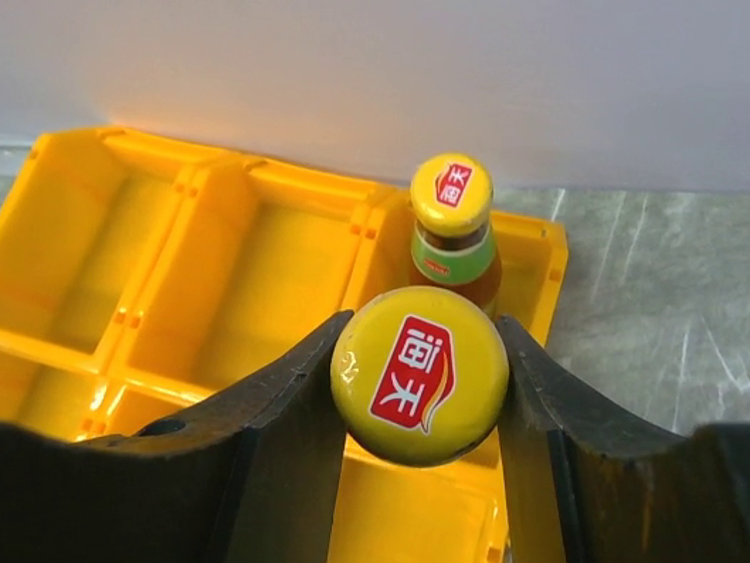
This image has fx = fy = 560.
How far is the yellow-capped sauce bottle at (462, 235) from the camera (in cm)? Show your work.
Actual size: about 3.6 cm
Endpoints: (413, 235), (494, 235)
Apparent size = 494 - 413 = 81 px
Depth = focal length * actual size / apparent size = 560 * 3.6 / 81 = 24.9 cm
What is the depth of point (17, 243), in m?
0.370
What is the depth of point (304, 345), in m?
0.118
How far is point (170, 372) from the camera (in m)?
0.365
